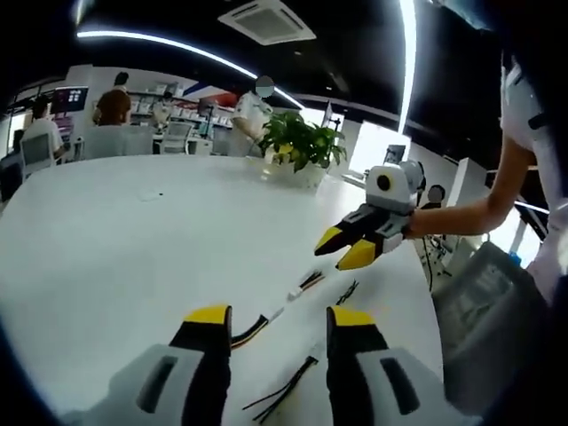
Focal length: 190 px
depth reading for point (152, 200) = 32.8 centimetres.
depth to point (271, 368) = 11.9 centimetres.
Euclidean distance point (219, 257) to point (152, 200) = 23.2 centimetres.
point (208, 145) → point (314, 339) length = 328.7 centimetres.
nearer of point (314, 339) and point (219, 257) = Point (314, 339).
direct distance point (198, 315)–point (271, 368) = 8.7 centimetres.
depth to point (208, 145) = 283.3 centimetres.
